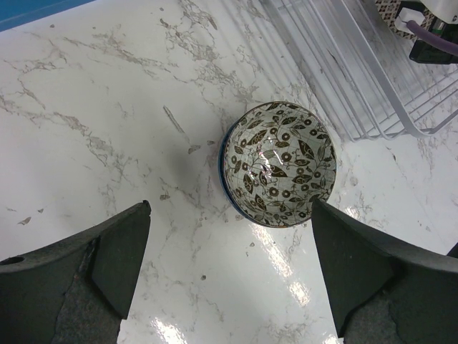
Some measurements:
- If I flick the dish rack at column 376, row 94 sideways toward whichever left-or-right border of the image is farthest, does it go left or right?
= left
- If this photo were mirrored left to right, would the part of the dish rack at column 376, row 94 end up on the right half?
= no
